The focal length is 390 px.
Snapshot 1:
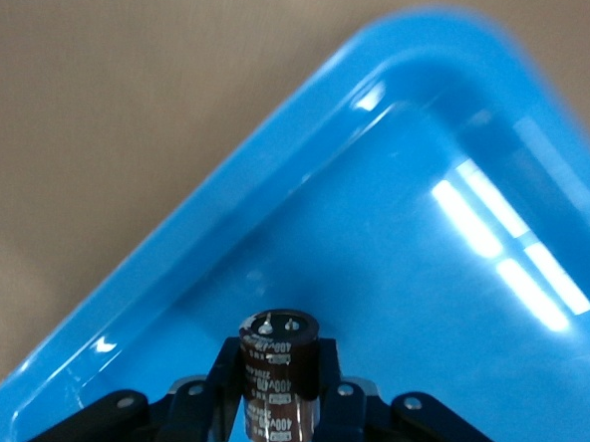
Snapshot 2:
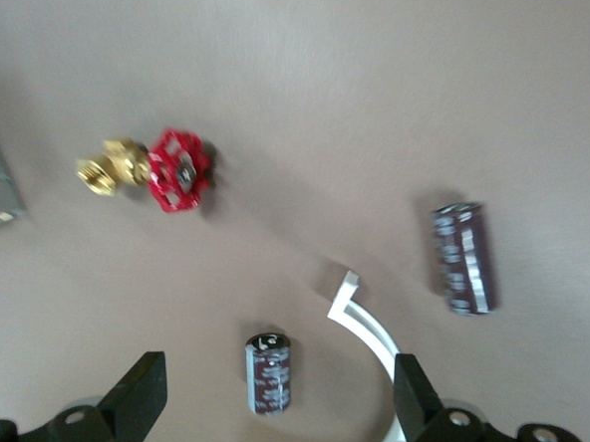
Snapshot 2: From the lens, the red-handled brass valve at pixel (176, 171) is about 0.226 meters away.
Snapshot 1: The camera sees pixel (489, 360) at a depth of 0.165 meters.
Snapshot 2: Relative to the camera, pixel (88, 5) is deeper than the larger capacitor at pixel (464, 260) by 0.048 meters.
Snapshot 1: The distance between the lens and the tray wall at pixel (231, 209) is 0.131 meters.
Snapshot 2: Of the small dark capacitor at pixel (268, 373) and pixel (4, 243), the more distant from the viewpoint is pixel (4, 243).
